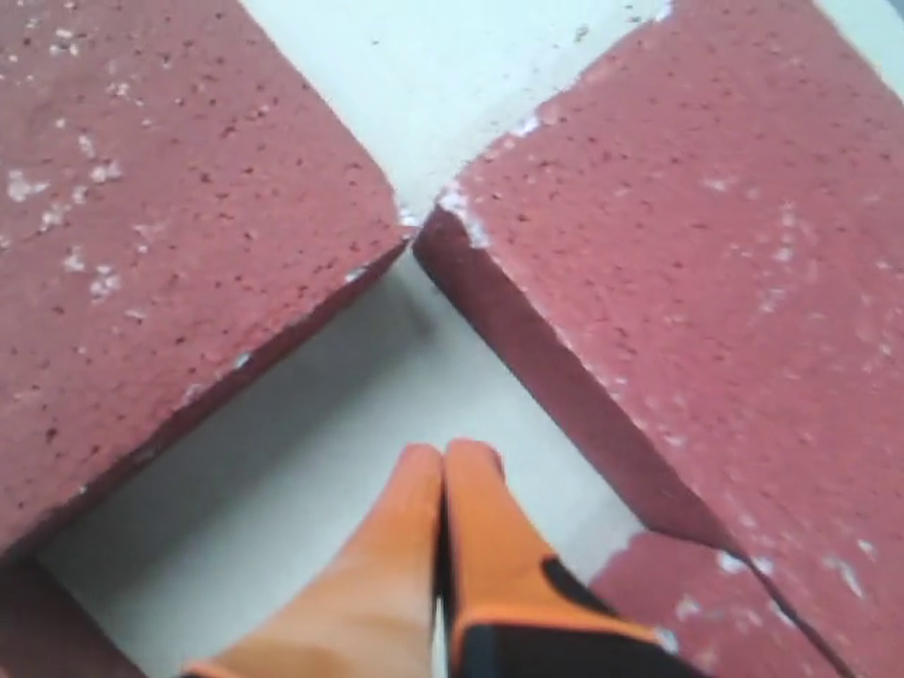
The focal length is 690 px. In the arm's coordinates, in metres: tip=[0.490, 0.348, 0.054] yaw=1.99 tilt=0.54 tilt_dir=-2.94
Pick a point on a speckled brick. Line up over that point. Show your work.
Speckled brick: at (192, 211)
Where the gripper would land: (430, 482)
Error right in the picture ≈ -0.048 m
Error up in the picture ≈ 0.051 m
Picture right, in the arm's axes = (cos(yaw), sin(yaw)) = (cos(1.99), sin(1.99)) = (-0.407, 0.913)
Picture up, in the arm's axes = (-sin(yaw), cos(yaw)) = (-0.913, -0.407)
Move = error right · picture right + error up · picture up = -0.048 · (-0.407, 0.913) + 0.051 · (-0.913, -0.407) = (-0.027, -0.065) m
New position = tip + move = (0.490, 0.348) + (-0.027, -0.065) = (0.463, 0.283) m
Length of the move = √((-0.027)² + (-0.065)²) = 0.070 m
Lined up to begin with (within 0.02 m)? 0.070 ≥ 0.02, so no
